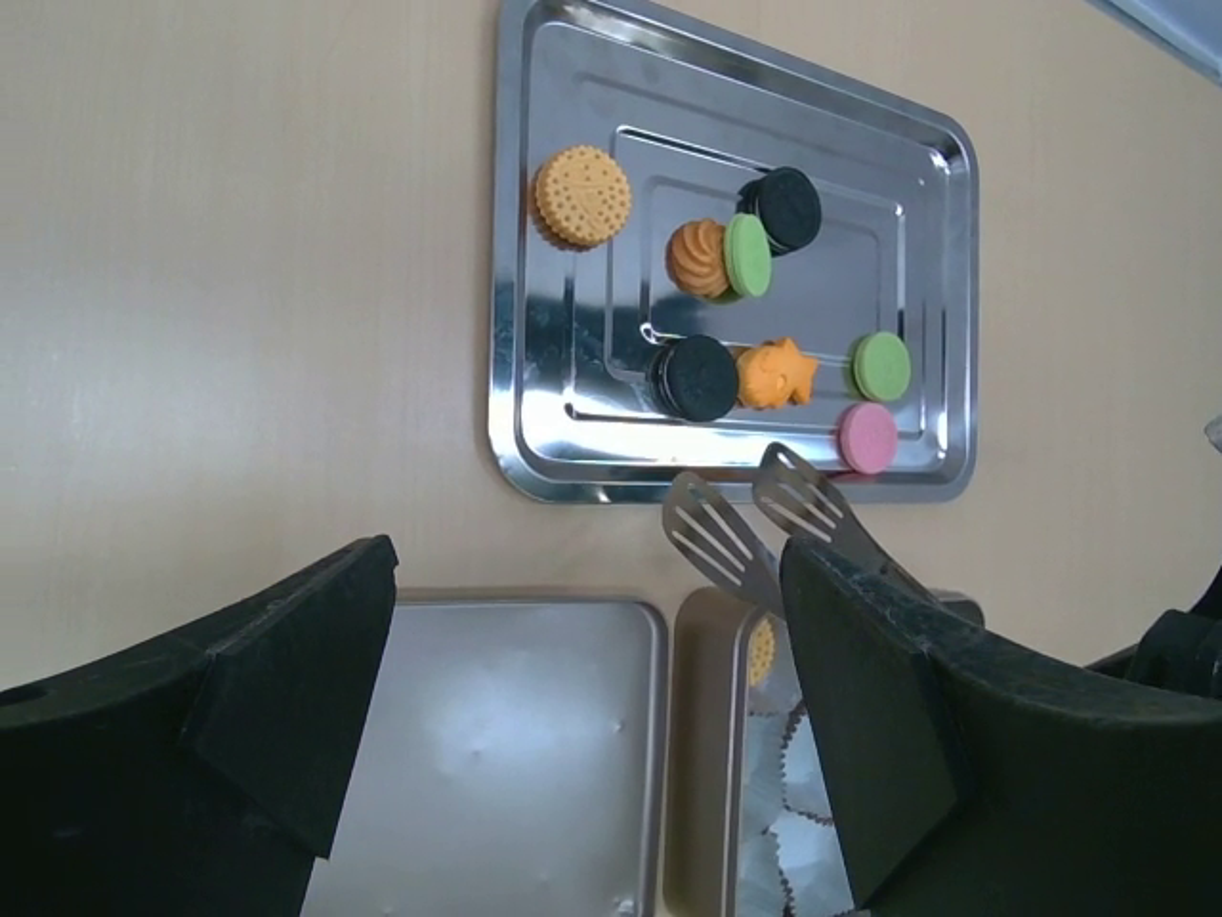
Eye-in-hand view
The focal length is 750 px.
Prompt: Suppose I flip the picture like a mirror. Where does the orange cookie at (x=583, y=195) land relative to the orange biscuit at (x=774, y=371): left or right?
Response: right

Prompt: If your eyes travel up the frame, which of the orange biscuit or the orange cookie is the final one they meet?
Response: the orange cookie

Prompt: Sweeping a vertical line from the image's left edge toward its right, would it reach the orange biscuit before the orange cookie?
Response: no

